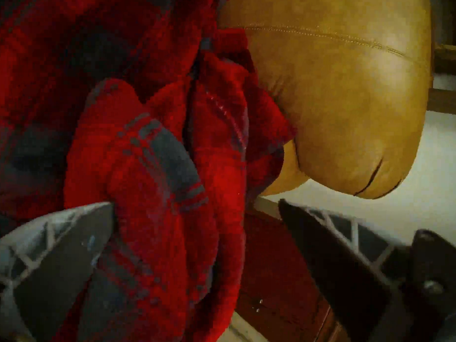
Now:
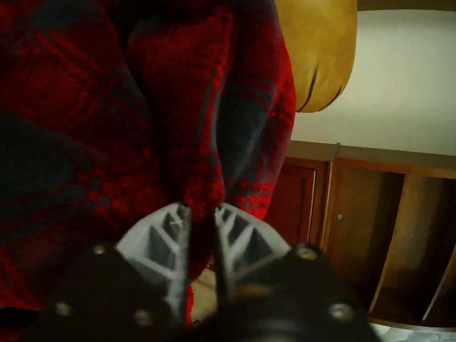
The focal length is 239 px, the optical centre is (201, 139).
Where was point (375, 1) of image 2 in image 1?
[436, 103]
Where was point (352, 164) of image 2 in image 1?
hidden
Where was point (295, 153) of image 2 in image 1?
hidden
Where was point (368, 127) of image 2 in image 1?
[407, 226]
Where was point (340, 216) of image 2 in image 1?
hidden
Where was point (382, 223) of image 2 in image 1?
hidden
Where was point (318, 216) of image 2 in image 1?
hidden
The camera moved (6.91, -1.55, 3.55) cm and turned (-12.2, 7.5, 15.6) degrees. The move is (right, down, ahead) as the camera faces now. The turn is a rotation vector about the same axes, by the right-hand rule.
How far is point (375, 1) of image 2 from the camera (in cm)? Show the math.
Same point in image 1: (436, 103)
Lens distortion: too large to triangulate
Depth ≈ 97.2 cm
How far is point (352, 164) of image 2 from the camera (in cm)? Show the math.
Same point in image 1: hidden, so can't triangulate
Depth ≈ 103.4 cm
